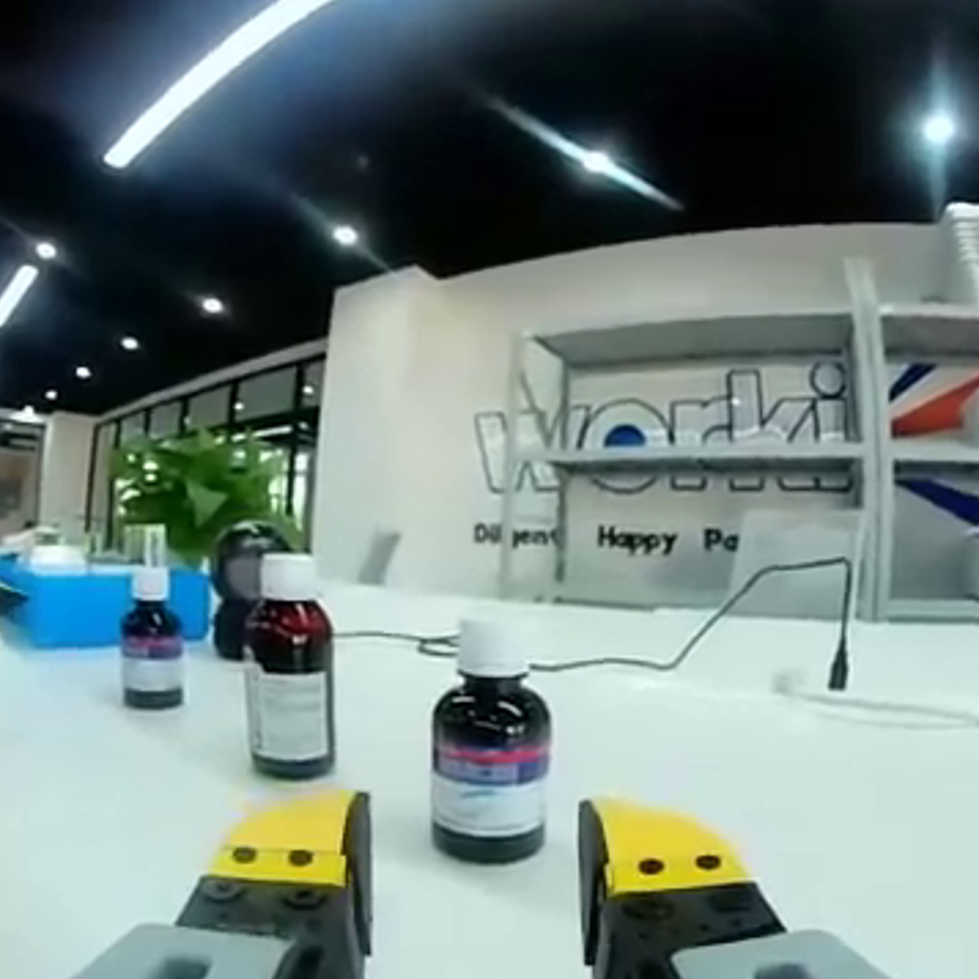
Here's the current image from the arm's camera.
Q: Suppose you skip the small bottle seen at (492, 722) except when it is nearer the camera than the plant seen at (193, 484). Do you skip the small bottle seen at (492, 722)?
A) no
B) yes
A: A) no
Q: After rotating the photo 90 degrees counterclockwise, is the small bottle seen at (492, 722) higher or lower than the plant seen at (193, 484)?
A) higher
B) lower
A: A) higher
Q: If the small bottle seen at (492, 722) were knocked directly away from the plant seen at (193, 484), would it slide toward the right or left edge of the picture?
A) left
B) right
A: B) right
